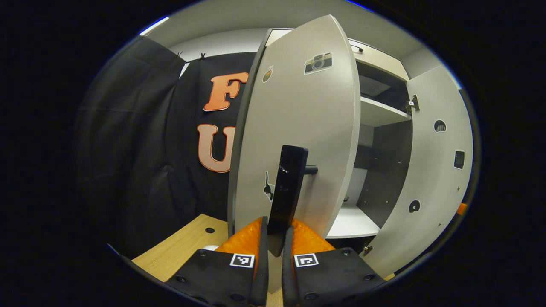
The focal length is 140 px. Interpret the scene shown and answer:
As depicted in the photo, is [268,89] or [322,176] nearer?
[322,176]

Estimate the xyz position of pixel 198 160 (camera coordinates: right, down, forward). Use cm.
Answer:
(-26.5, 2.2, 43.6)

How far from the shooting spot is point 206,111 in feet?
1.33

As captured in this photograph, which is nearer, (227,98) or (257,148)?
(257,148)

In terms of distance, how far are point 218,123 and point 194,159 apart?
174mm

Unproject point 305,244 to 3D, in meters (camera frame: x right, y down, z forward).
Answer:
(0.023, 0.071, 0.073)

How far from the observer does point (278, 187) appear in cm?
10.6

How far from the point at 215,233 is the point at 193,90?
56.8 centimetres

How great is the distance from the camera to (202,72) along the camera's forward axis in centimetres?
39.7

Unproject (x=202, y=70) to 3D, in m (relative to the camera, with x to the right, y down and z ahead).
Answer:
(-0.286, -0.389, 0.397)

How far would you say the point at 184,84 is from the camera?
0.40 m

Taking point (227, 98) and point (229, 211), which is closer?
point (229, 211)

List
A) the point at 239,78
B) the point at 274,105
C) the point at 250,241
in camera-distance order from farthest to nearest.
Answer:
the point at 239,78
the point at 274,105
the point at 250,241

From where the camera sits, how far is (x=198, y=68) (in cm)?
39.7

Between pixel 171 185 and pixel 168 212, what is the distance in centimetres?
14.8

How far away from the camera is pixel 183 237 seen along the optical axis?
0.25 meters

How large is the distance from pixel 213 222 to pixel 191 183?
196 millimetres

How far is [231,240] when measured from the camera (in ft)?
0.26

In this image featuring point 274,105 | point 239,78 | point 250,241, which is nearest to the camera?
point 250,241

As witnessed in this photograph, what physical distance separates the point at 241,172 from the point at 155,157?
1.528ft

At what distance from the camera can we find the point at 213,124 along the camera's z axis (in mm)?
412

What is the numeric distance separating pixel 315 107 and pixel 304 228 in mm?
118

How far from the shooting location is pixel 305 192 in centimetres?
11.1
